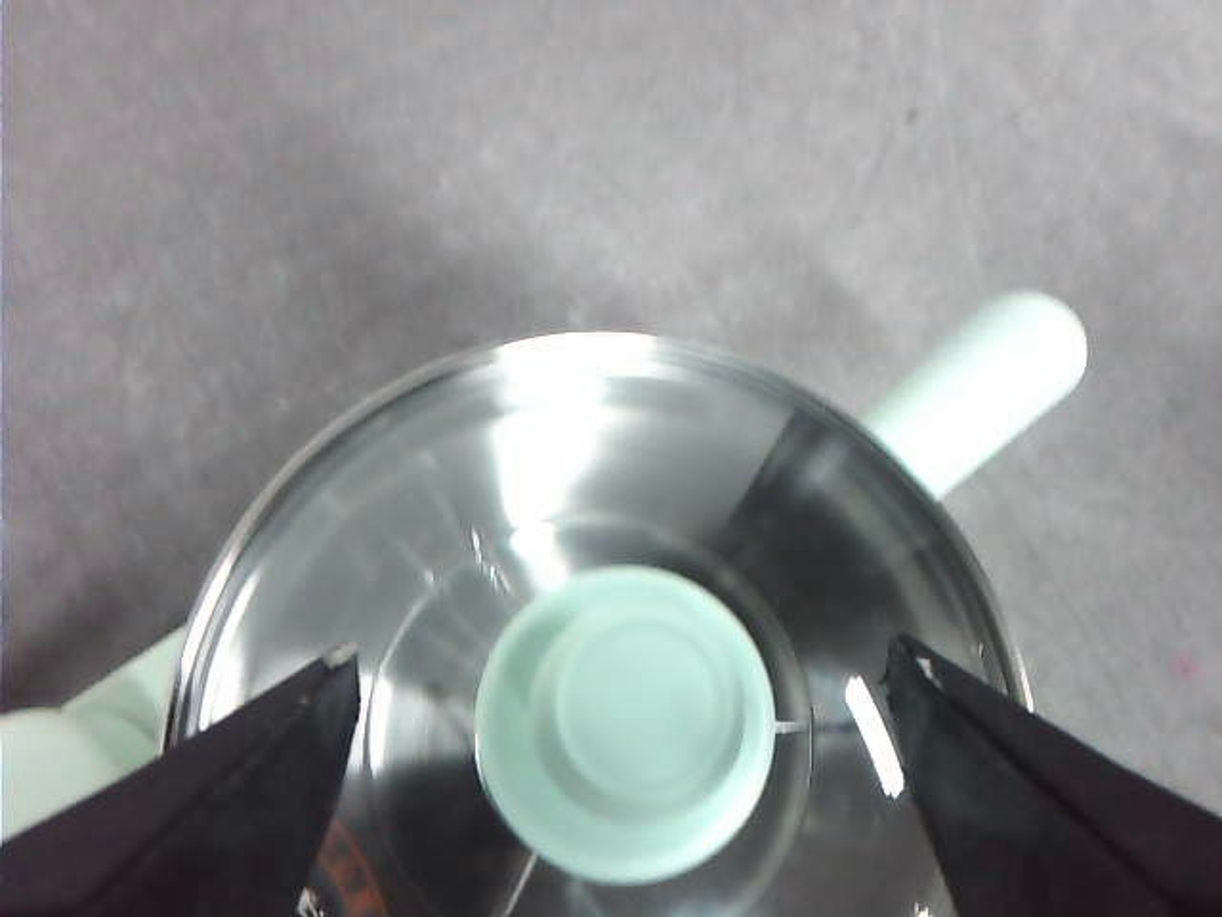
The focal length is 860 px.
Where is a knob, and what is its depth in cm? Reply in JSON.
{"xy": [629, 723], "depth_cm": 12.1}
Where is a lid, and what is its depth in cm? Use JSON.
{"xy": [556, 461], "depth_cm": 19.4}
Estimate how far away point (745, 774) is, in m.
0.13
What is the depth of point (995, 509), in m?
0.34
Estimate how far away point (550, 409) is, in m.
0.19
